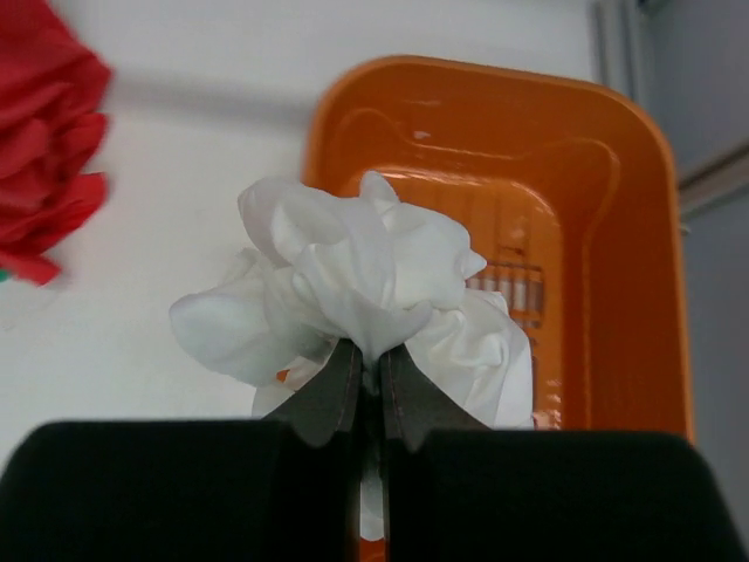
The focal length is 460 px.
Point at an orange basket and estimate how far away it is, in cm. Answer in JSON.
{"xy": [555, 170], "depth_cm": 44.5}
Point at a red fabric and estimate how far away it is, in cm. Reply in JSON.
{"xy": [53, 79], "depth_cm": 43.8}
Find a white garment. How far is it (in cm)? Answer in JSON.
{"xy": [370, 268], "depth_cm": 16.3}
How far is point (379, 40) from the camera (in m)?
0.546
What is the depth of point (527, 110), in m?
0.384
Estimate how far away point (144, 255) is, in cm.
45.4
